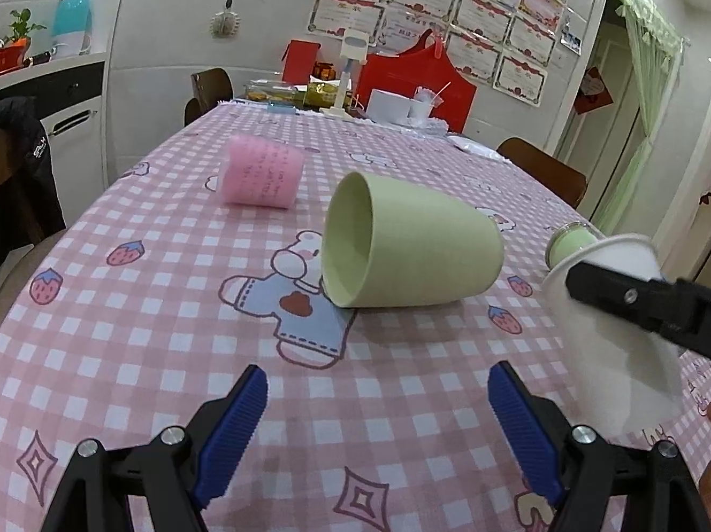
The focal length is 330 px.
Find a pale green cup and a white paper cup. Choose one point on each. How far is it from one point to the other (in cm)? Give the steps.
Pale green cup: at (398, 242), depth ≈ 15.8 cm
White paper cup: at (624, 372), depth ≈ 10.5 cm
Difference in the image plane ≈ 10.9 cm
Depth difference = 15.8 - 10.5 = 5.3 cm
Distance = sqrt(difference in the image plane^2 + depth difference^2) = sqrt(10.9^2 + 5.3^2) = 12.1 cm
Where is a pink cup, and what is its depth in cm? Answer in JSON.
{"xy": [261, 172], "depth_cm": 24.1}
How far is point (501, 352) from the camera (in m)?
0.204
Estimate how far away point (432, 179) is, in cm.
47.9
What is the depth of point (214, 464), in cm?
6.6
